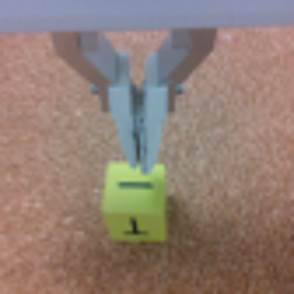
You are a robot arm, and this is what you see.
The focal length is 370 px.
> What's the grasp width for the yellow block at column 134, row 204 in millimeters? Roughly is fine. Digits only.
35
